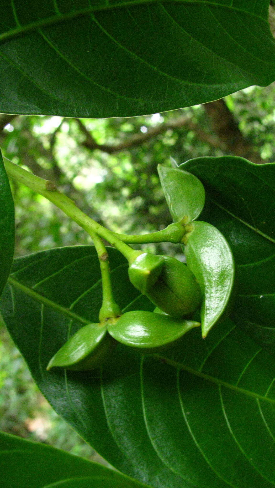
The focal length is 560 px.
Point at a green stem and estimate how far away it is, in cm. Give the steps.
Position in the image: (67, 207)
Edge pixels: (4, 160), (135, 257)
Size in pixels = sqrt((135 - 4)^2 + (257 - 160)^2) = 163 px
Actual size ≈ 5.5 cm
Depth = focal length * actual size / size in pixels = 560 * 5.5 / 163 = 18.9 cm
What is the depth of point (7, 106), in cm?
19.2
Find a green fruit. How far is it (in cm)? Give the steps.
Position in the image: (211, 271)
Edge pixels: (204, 222), (218, 321)
Size in pixels = sqrt((218 - 204)^2 + (321 - 222)^2) = 100 px
Actual size ≈ 3.0 cm
Depth = focal length * actual size / size in pixels = 560 * 3.0 / 100 = 16.8 cm
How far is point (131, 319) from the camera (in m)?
0.17
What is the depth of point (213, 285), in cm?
16.7
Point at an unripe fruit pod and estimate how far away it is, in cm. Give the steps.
Position in the image: (149, 330)
Edge pixels: (109, 331), (199, 325)
Size in pixels = sqrt((199 - 109)^2 + (331 - 325)^2) = 90 px
Actual size ≈ 2.7 cm
Depth = focal length * actual size / size in pixels = 560 * 2.7 / 90 = 16.8 cm
